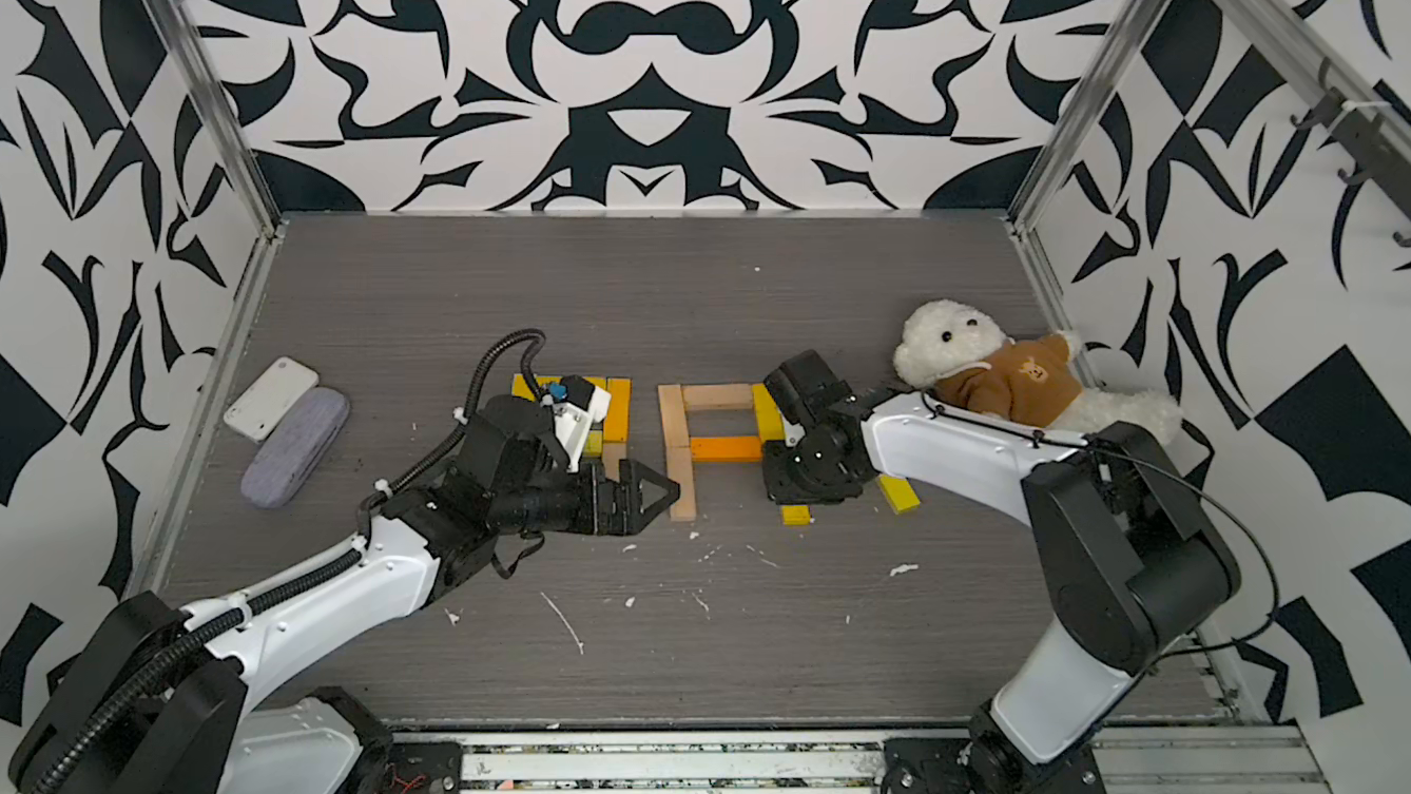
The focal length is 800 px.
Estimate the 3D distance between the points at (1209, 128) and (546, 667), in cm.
94.2
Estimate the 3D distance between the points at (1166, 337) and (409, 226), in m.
1.042
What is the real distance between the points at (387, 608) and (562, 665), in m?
0.327
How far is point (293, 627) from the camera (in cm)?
48.6
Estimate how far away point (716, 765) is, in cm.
77.5
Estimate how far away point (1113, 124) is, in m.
1.079
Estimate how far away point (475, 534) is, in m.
0.630
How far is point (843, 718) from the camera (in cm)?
80.1
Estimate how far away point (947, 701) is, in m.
0.808
